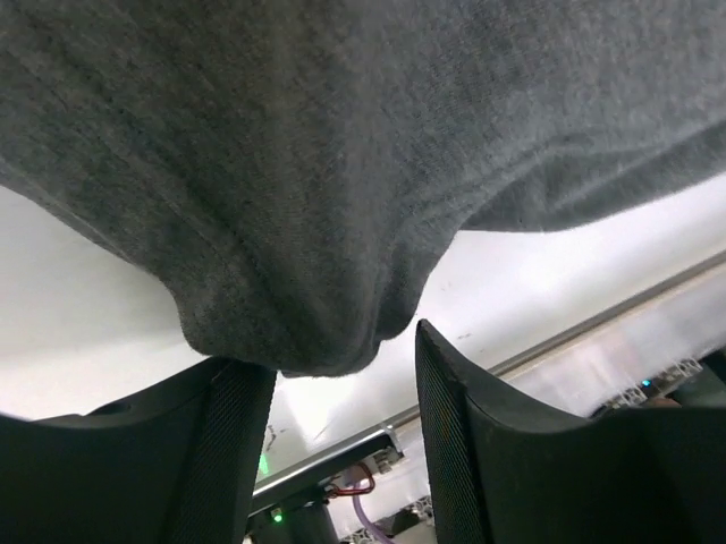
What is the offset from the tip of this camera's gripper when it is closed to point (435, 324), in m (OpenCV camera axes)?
(0.042, 0.008, 0.074)

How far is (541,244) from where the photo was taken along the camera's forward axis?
0.204 metres

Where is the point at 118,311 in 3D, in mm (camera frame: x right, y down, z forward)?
(-69, 10, 125)

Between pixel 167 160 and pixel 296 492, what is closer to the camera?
pixel 167 160

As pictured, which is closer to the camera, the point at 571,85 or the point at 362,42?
the point at 362,42

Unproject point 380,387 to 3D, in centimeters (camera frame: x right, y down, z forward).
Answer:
(1.0, 6.5, 26.2)

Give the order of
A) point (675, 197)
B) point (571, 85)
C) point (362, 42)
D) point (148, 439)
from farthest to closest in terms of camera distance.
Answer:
point (675, 197), point (571, 85), point (362, 42), point (148, 439)

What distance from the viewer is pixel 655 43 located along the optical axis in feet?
0.381

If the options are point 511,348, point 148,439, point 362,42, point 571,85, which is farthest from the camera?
point 511,348

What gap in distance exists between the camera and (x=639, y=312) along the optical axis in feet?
1.149

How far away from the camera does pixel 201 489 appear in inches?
3.00

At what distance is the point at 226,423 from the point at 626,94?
0.136 meters

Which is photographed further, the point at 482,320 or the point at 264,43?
the point at 482,320

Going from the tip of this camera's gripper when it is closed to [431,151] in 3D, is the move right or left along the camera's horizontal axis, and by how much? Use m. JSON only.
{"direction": "right", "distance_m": 0.023}

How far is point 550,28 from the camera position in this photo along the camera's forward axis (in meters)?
0.100

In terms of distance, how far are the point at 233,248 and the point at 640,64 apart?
118 mm

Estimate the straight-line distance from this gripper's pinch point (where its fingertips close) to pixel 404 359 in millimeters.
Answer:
103

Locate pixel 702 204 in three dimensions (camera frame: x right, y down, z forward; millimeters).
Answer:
(193, -41, 251)

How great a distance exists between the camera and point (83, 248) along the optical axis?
4.11 inches

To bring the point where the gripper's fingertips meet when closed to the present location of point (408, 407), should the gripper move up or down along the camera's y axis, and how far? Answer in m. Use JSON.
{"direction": "down", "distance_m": 0.078}

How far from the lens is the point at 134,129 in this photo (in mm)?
83

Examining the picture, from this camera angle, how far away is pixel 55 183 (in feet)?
0.276

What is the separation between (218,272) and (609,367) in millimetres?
523

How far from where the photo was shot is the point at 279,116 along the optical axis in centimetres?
8.4

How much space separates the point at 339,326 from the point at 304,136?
0.174 ft

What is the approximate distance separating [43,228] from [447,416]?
9.5 cm
